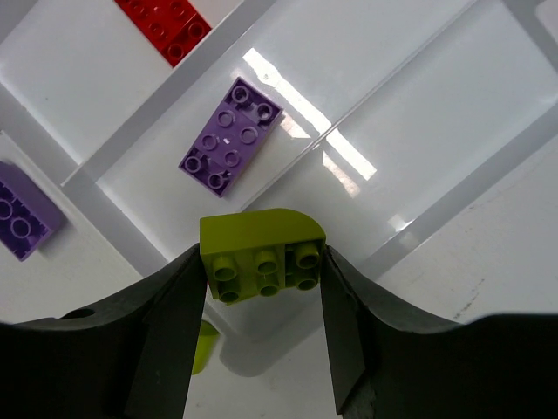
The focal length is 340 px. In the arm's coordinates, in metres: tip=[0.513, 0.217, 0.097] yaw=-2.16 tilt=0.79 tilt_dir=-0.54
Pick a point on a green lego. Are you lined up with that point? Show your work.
Green lego: at (264, 252)
Spot straight below the gripper: (264, 252)
Error right in the picture: about 0.002 m
Error up in the picture: about 0.005 m
Picture right, in the arm's axes = (cos(yaw), sin(yaw)) = (cos(-2.16), sin(-2.16)) = (-0.556, -0.831)
Picture up, in the arm's axes = (-sin(yaw), cos(yaw)) = (0.831, -0.556)
Move = error right * picture right + error up * picture up = 0.002 * (-0.556, -0.831) + 0.005 * (0.831, -0.556) = (0.003, -0.004) m
Goal = tip + move = (0.513, 0.217) + (0.003, -0.004) = (0.516, 0.213) m
Distance to move = sqrt(0.003^2 + (-0.004)^2) = 0.005 m
Lined up (within 0.02 m)? 0.005 < 0.02, so yes
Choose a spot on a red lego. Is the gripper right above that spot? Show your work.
Red lego: at (171, 24)
Spot straight below the gripper: (264, 252)
Error right in the picture: about -0.057 m
Error up in the picture: about 0.118 m
Picture right, in the arm's axes = (cos(yaw), sin(yaw)) = (cos(-2.16), sin(-2.16)) = (-0.556, -0.831)
Picture up, in the arm's axes = (-sin(yaw), cos(yaw)) = (0.831, -0.556)
Move = error right * picture right + error up * picture up = -0.057 * (-0.556, -0.831) + 0.118 * (0.831, -0.556) = (0.130, -0.018) m
Goal = tip + move = (0.513, 0.217) + (0.130, -0.018) = (0.643, 0.199) m
Distance to move = sqrt(0.130^2 + (-0.018)^2) = 0.131 m
Lined up (within 0.02 m)? 0.131 >= 0.02, so no
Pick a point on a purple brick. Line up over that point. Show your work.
Purple brick: at (231, 137)
Spot straight below the gripper: (264, 252)
Error right in the picture: about -0.024 m
Error up in the picture: about 0.056 m
Picture right, in the arm's axes = (cos(yaw), sin(yaw)) = (cos(-2.16), sin(-2.16)) = (-0.556, -0.831)
Picture up, in the arm's axes = (-sin(yaw), cos(yaw)) = (0.831, -0.556)
Move = error right * picture right + error up * picture up = -0.024 * (-0.556, -0.831) + 0.056 * (0.831, -0.556) = (0.060, -0.011) m
Goal = tip + move = (0.513, 0.217) + (0.060, -0.011) = (0.573, 0.206) m
Distance to move = sqrt(0.060^2 + (-0.011)^2) = 0.061 m
Lined up to begin with (within 0.02 m)? 0.061 >= 0.02, so no
